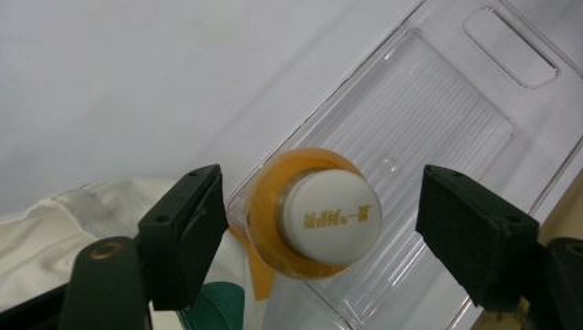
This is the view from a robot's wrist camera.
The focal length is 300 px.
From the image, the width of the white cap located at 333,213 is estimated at 3.0 cm.
